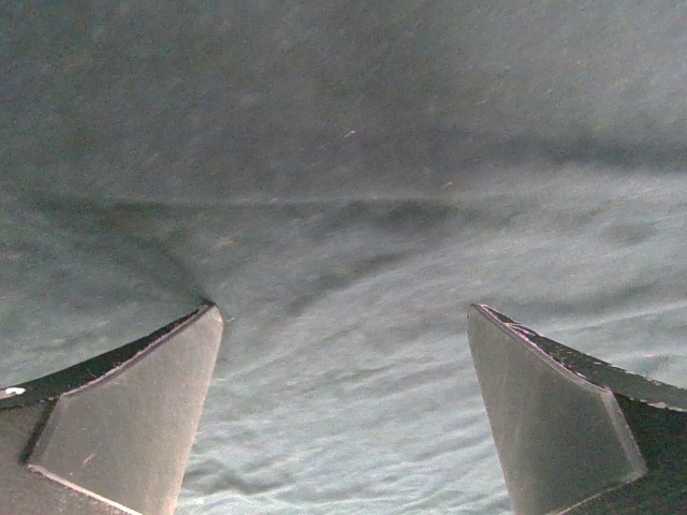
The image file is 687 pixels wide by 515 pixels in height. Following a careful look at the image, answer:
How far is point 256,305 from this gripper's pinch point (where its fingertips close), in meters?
0.031

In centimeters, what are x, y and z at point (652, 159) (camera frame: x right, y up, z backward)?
(11.9, 4.1, -16.2)

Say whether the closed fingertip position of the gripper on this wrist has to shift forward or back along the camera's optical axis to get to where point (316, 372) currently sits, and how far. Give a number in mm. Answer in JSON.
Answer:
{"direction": "forward", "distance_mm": 39}

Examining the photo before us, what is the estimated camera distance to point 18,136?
0.096 metres

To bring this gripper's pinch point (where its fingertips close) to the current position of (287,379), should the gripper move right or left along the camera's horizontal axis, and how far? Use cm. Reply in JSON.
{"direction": "left", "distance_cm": 2.4}

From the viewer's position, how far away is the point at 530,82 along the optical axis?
125mm

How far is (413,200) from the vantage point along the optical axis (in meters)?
0.141

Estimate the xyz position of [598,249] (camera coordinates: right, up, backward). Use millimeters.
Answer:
(115, 7, -190)

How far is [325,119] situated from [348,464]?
219mm

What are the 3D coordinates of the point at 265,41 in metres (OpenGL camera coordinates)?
(-0.019, 0.052, -0.098)

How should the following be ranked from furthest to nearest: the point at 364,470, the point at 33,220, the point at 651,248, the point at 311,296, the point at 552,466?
the point at 364,470, the point at 651,248, the point at 311,296, the point at 33,220, the point at 552,466

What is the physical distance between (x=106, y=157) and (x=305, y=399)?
5.46 inches

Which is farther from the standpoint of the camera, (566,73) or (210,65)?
(566,73)

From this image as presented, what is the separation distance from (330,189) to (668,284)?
0.212 meters

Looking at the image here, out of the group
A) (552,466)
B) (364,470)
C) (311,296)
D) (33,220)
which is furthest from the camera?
(364,470)

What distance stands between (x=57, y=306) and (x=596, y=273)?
0.731ft

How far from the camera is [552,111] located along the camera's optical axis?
13.4 cm

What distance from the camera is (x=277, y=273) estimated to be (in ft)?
0.476

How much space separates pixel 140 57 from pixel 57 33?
0.015 m

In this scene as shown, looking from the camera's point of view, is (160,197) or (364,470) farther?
(364,470)

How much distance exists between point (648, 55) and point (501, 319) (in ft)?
0.315

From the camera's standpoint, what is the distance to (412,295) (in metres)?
0.173

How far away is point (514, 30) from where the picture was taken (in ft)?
0.373

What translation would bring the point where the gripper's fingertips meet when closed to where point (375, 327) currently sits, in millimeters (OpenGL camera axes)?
(14, -10, -31)

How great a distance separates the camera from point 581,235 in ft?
0.590

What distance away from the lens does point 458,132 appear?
0.425 ft

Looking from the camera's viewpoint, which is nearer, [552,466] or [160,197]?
[552,466]
